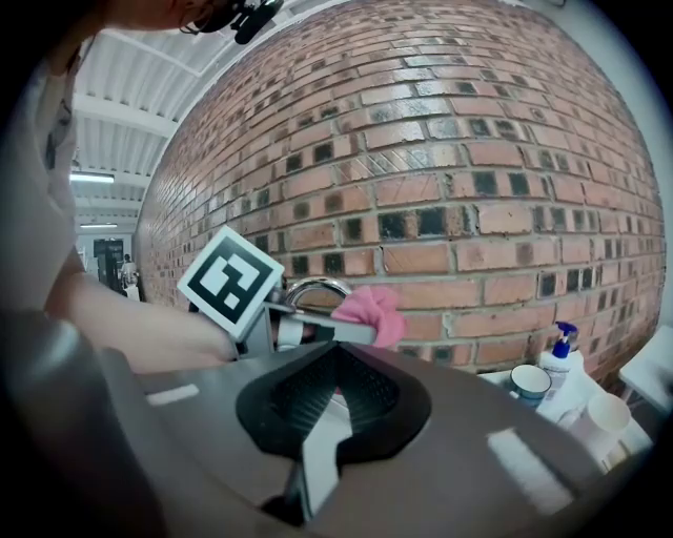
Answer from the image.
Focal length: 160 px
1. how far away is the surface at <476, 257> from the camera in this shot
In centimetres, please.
roughly 21.3 centimetres
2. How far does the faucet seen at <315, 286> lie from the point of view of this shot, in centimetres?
roughly 22.8 centimetres
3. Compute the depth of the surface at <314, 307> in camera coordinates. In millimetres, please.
roughly 335 millimetres
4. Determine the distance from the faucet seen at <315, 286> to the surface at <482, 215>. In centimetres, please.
roughly 29.4 centimetres
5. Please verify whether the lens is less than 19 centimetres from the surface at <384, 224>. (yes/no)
no
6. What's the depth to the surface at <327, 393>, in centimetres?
roughly 9.2 centimetres
